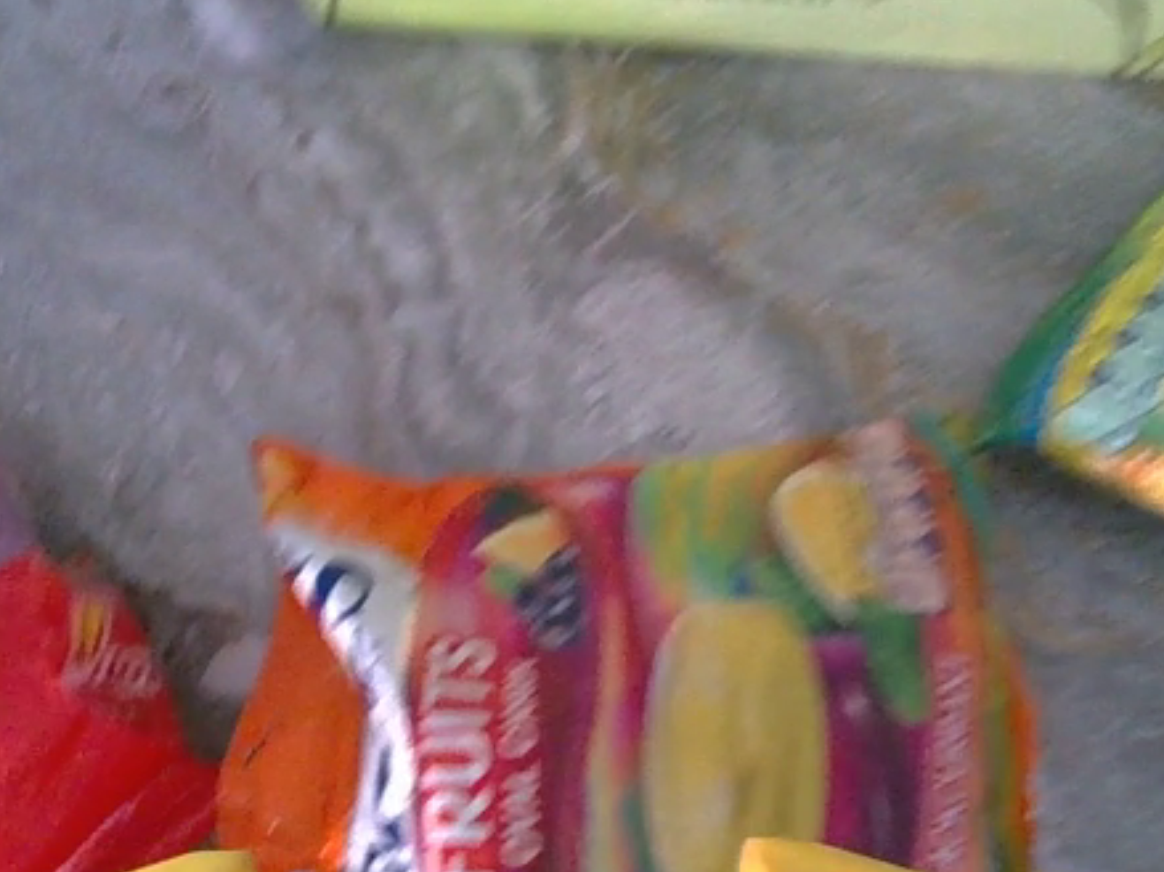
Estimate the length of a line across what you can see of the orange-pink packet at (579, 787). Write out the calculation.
Actual size: about 14.8 cm
Opposite edges: (217, 798), (1028, 774)
Apparent size = sqrt((1028 - 217)^2 + (798 - 774)^2) = 811 px
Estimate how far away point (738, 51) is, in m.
0.243
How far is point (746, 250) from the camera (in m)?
0.231
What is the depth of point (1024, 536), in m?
0.203
